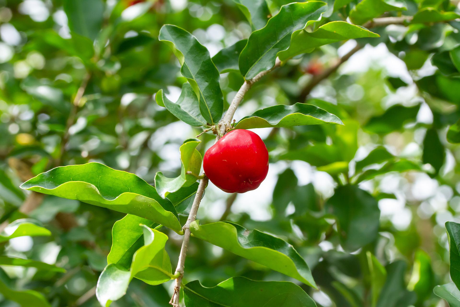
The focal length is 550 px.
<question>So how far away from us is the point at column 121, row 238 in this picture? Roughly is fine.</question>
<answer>About 18 cm from the camera.</answer>
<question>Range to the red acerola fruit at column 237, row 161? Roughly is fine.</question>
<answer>It's 18 cm away.</answer>
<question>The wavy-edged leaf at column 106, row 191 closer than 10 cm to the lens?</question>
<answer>no</answer>
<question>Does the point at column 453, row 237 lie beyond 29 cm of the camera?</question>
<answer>no</answer>
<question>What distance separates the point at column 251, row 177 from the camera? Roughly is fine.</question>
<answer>Maybe 19 cm.</answer>
